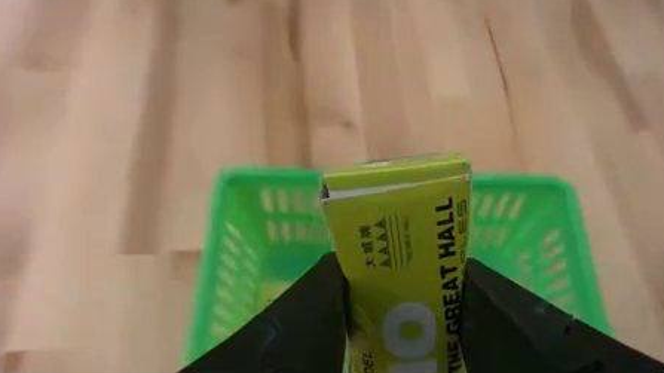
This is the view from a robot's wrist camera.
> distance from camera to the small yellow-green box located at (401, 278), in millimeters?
93
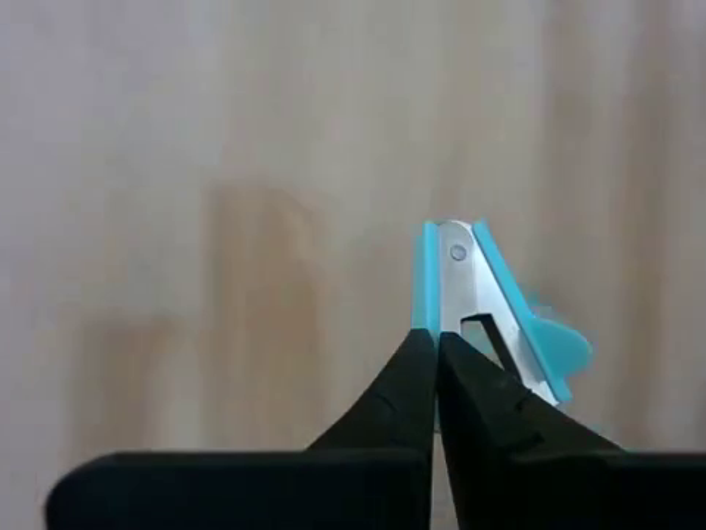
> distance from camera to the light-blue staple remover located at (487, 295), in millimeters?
133
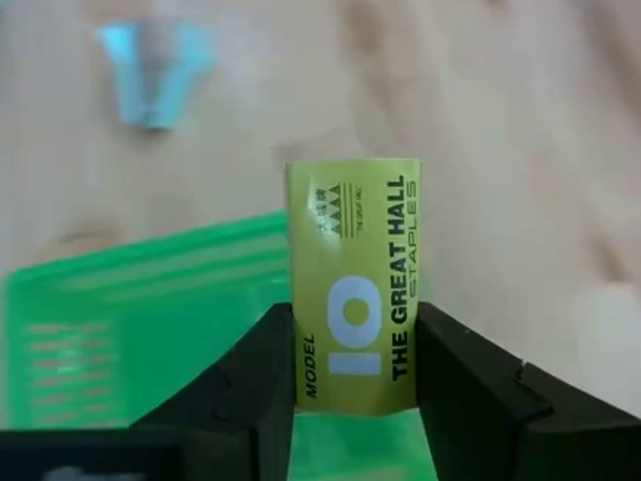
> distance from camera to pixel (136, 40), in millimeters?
265
